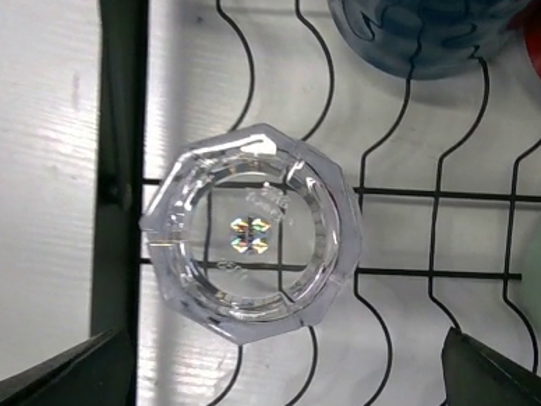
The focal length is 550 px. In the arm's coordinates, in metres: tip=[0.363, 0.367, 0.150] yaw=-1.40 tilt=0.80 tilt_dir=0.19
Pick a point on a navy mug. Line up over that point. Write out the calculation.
Navy mug: at (418, 9)
Where the gripper would land: (289, 329)
Gap right in the picture ≈ 0.043 m
Gap up in the picture ≈ 0.107 m
Picture right, in the arm's axes = (cos(yaw), sin(yaw)) = (cos(-1.40), sin(-1.40)) = (0.170, -0.985)
Picture up, in the arm's axes = (-sin(yaw), cos(yaw)) = (0.985, 0.170)
Move = gap right × picture right + gap up × picture up = 0.043 × (0.170, -0.985) + 0.107 × (0.985, 0.170) = (0.113, -0.024) m
New position = tip + move = (0.363, 0.367) + (0.113, -0.024) = (0.476, 0.343) m
Length of the move = √(0.113² + (-0.024)²) = 0.116 m
Lined up already (within 0.02 m)? 0.116 ≥ 0.02, so no
